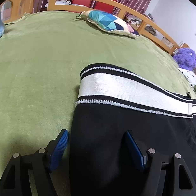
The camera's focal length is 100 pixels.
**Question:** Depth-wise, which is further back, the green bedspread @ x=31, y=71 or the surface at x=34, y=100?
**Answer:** The green bedspread @ x=31, y=71.

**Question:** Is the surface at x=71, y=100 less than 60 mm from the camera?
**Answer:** No.

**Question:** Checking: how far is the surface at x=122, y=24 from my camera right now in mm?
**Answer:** 432 mm.

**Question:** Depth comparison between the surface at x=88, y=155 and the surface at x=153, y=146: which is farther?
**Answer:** The surface at x=153, y=146.

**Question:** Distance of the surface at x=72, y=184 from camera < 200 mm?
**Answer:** Yes.

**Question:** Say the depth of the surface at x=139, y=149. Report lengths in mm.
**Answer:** 71 mm.

